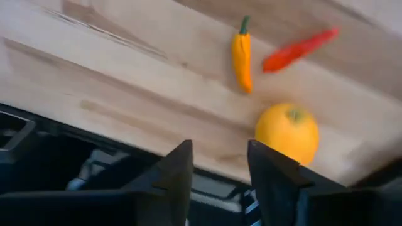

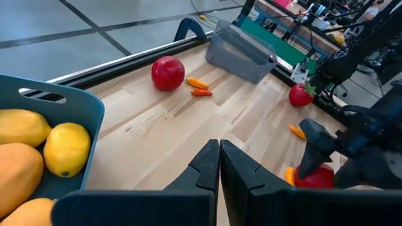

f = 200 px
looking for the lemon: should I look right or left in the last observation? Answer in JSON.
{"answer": "left"}
